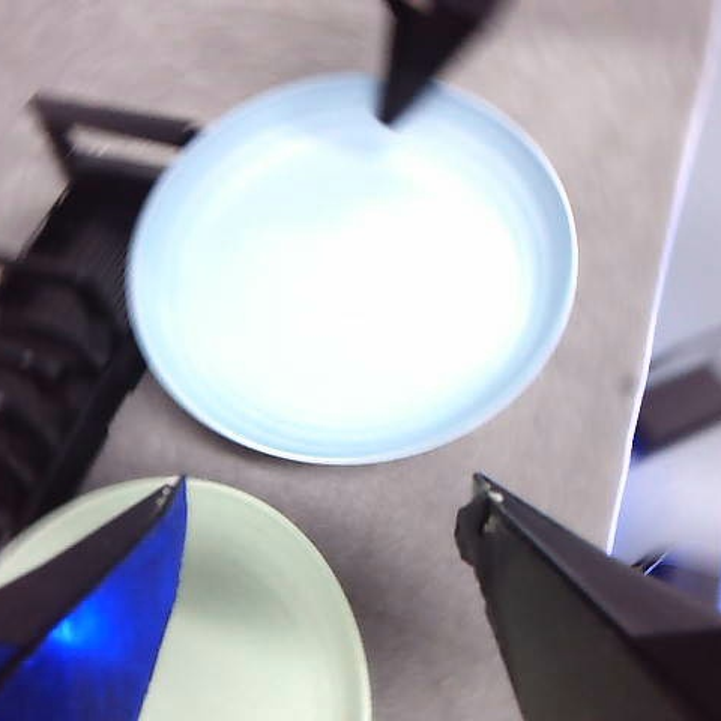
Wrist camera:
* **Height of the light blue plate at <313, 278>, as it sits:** 8.6 cm
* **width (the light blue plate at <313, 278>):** 22.8 cm
